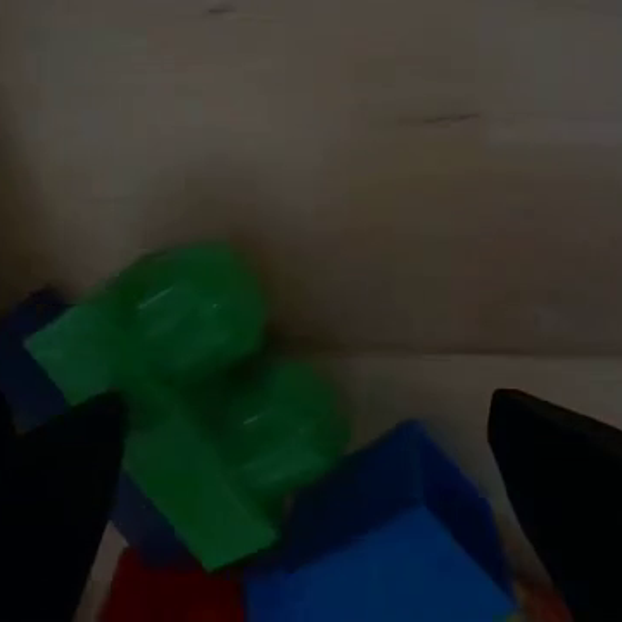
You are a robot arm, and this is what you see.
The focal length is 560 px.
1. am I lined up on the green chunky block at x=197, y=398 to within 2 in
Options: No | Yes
Yes
